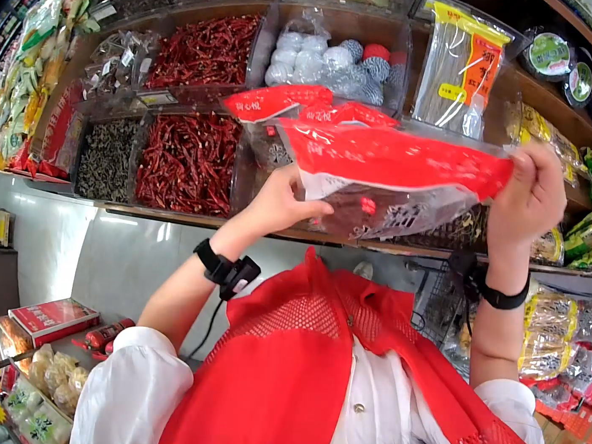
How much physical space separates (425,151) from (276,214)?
19.0 centimetres

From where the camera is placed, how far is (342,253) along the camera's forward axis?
1397mm

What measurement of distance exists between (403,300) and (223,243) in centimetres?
36.6

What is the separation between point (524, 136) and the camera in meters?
0.506

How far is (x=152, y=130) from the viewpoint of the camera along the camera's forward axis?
609 millimetres

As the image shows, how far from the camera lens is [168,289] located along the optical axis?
0.294 meters

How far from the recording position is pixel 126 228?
4.773 ft

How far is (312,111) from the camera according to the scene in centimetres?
45.7

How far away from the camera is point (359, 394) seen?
186 mm

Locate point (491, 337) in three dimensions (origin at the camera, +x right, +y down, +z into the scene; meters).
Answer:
(0.235, 0.142, 0.228)

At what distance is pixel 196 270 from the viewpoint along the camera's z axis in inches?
12.00

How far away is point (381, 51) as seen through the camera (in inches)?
20.32

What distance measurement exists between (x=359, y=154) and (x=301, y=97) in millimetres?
316

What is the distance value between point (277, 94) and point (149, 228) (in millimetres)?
1346

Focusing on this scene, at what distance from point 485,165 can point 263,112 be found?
418mm

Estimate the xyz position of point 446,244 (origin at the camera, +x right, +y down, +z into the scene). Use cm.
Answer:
(44.6, 6.5, 68.3)

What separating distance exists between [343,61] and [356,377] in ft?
1.908

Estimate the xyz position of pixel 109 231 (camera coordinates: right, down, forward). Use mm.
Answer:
(-1335, 45, 1500)
